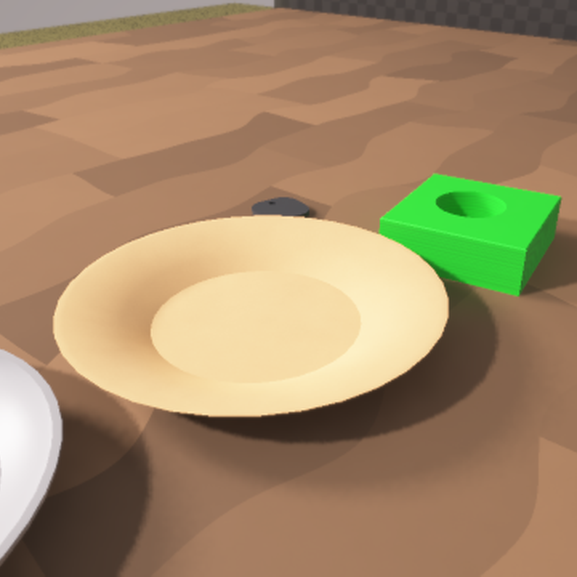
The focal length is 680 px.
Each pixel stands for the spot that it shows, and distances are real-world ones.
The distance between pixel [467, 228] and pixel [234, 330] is 10.9 centimetres.
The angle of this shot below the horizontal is 29°.
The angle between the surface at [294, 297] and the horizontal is 0°.
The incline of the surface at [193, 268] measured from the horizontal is 29°.
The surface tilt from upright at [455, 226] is 88°.
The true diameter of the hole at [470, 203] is 3.2 centimetres.
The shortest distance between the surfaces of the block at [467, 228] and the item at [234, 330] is 0.5 centimetres.
